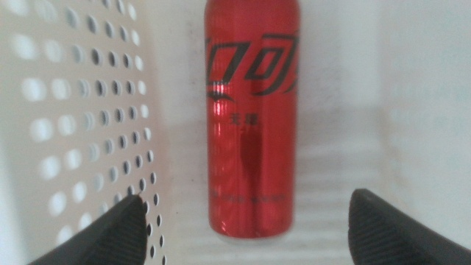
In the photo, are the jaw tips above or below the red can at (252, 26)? below
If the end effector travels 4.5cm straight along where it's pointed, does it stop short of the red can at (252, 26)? yes
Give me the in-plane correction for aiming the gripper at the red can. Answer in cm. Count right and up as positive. [0.5, 6.2]
